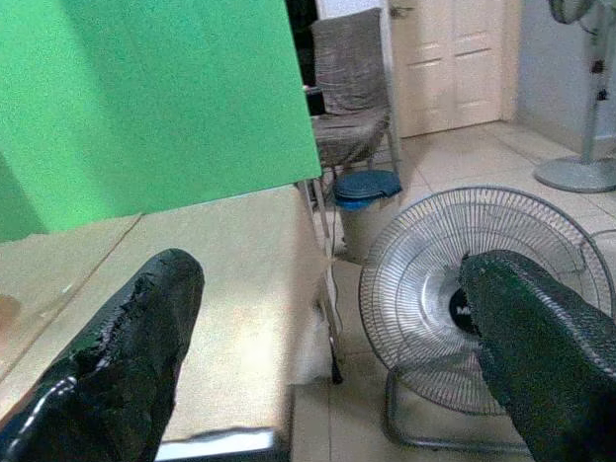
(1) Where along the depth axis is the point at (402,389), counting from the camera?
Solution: 100.5cm
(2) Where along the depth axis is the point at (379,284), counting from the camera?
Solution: 85.6cm
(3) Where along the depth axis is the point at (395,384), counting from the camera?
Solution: 101.2cm
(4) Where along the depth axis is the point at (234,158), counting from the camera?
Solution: 52.1cm
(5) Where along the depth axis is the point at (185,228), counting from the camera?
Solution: 50.9cm
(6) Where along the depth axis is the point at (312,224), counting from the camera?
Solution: 54.1cm
